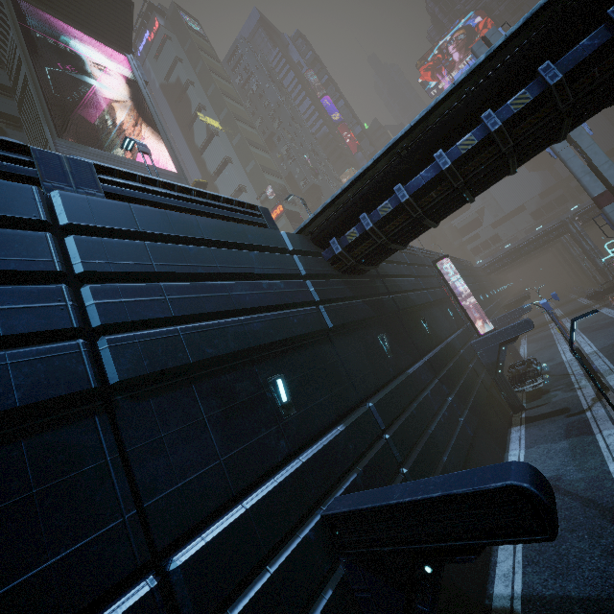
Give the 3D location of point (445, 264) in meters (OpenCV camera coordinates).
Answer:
(13.04, -4.02, 28.88)

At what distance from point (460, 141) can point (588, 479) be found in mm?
12171

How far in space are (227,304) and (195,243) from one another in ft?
5.54

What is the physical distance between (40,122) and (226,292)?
22.4 metres

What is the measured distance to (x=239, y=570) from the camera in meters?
4.30

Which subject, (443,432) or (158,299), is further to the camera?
(443,432)

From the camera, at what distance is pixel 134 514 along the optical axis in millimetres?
3971

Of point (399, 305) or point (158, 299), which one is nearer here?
point (158, 299)

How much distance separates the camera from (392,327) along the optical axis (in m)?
13.0

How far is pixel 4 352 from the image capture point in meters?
3.71

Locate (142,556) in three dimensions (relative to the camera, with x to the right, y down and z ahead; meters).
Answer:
(-2.05, 3.11, 3.82)

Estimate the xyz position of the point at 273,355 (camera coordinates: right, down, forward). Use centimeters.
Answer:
(-78, 113, 719)

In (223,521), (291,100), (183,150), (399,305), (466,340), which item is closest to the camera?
(223,521)

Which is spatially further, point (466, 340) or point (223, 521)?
point (466, 340)

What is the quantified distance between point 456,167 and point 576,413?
1498 centimetres

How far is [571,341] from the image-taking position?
767cm

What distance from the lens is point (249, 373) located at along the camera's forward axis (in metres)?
6.43

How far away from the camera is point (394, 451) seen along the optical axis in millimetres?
8391

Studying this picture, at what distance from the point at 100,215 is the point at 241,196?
46767mm

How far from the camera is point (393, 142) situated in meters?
8.63

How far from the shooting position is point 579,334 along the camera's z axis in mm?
29750

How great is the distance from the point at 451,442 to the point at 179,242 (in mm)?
11081

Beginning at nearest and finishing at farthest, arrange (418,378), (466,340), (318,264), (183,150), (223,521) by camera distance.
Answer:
(223,521) < (318,264) < (418,378) < (466,340) < (183,150)
